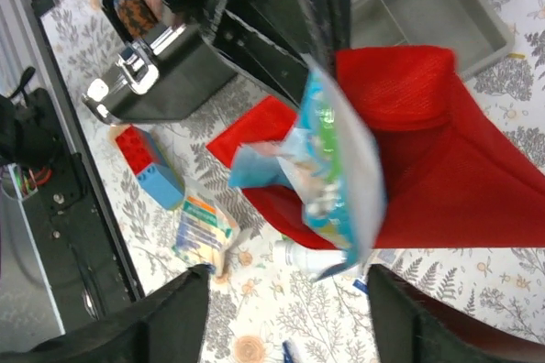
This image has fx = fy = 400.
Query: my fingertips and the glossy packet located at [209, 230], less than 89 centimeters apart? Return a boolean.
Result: true
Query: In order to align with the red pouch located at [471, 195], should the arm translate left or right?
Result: right
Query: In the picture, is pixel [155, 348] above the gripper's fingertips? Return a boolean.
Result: false
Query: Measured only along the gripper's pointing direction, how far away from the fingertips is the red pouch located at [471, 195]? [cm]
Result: 3.4 centimeters
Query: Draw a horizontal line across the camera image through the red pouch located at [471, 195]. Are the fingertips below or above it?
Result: below
